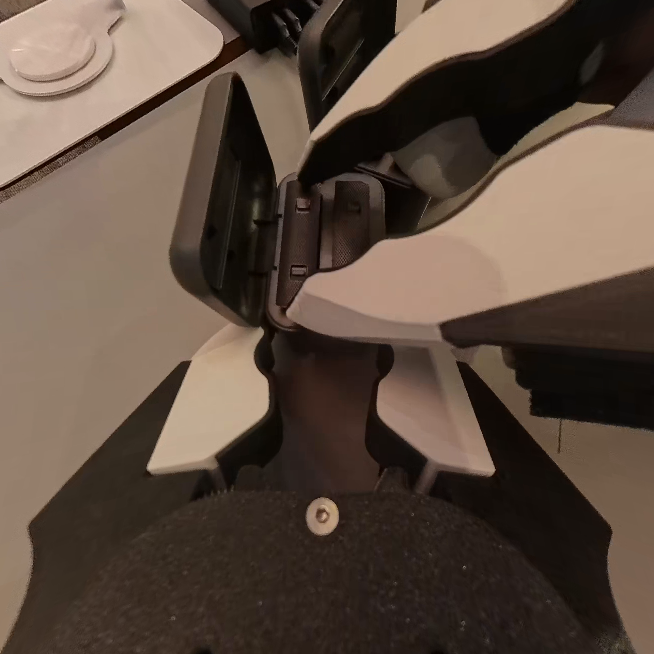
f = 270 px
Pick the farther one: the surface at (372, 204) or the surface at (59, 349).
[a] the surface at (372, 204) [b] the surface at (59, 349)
b

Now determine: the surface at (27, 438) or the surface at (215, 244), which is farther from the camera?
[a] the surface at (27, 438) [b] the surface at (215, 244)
a

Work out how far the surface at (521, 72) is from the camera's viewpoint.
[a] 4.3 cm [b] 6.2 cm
b

